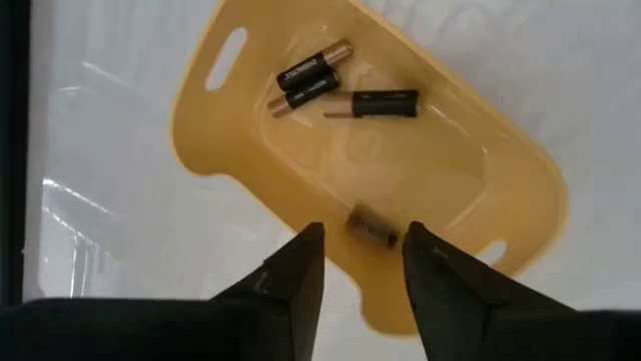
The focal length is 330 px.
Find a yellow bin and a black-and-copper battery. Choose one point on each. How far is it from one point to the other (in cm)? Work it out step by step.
Yellow bin: pixel (446, 169), depth ~ 17.1 cm
Black-and-copper battery: pixel (316, 64), depth ~ 16.7 cm
Difference in the image plane ~ 8.7 cm
Depth difference = 17.1 - 16.7 = 0.4 cm
Total distance = sqrt(difference in the image plane**2 + depth difference**2) = sqrt(8.7**2 + 0.4**2) = 8.7 cm
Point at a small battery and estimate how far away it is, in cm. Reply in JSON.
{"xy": [326, 81], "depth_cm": 16.9}
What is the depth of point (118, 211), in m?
0.267
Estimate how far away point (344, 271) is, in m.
0.164
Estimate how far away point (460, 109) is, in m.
0.160
